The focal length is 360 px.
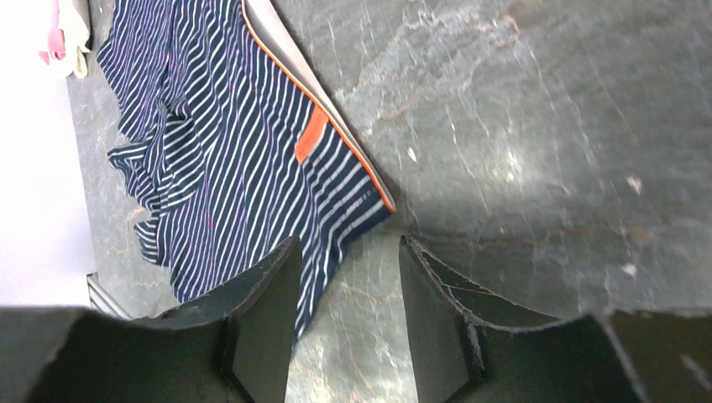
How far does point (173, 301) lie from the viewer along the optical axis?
0.364 meters

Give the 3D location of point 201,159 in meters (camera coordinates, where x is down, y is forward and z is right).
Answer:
(-0.032, 0.265, -0.111)

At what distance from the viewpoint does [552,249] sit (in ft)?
0.375

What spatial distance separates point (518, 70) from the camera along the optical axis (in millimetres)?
114

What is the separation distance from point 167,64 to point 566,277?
0.305 meters

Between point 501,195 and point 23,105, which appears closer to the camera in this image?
point 501,195

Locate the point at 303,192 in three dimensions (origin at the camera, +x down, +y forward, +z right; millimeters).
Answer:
(-5, 190, -26)

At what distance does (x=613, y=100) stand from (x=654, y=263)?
46mm

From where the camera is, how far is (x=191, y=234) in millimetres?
296

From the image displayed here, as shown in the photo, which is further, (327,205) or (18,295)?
(18,295)

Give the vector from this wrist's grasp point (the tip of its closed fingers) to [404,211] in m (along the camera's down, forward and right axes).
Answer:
(-0.013, 0.002, 0.023)

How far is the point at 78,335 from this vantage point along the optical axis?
0.034 m

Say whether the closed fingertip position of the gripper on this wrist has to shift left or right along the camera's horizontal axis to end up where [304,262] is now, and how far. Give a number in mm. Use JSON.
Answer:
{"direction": "left", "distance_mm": 26}

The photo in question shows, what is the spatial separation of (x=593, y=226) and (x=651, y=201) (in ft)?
0.050

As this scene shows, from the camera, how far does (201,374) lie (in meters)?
0.056

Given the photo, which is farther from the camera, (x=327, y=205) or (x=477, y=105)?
(x=327, y=205)

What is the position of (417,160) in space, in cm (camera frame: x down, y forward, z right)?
(-1.7, 14.4, 2.5)

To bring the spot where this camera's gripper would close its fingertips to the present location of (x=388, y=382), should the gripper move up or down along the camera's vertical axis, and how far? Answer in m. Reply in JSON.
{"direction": "down", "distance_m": 0.069}

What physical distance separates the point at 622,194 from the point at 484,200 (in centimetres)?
4.0

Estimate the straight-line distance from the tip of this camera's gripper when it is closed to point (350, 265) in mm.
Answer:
32

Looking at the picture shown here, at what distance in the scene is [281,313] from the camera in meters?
0.105

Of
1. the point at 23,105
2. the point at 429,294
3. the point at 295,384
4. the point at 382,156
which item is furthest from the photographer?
the point at 23,105

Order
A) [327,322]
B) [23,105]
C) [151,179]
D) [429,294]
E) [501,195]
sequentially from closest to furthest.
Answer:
[429,294] < [501,195] < [327,322] < [151,179] < [23,105]

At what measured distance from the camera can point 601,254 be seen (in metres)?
0.105

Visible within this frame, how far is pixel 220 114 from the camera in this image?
23.8cm

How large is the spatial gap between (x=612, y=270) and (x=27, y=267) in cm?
80.2
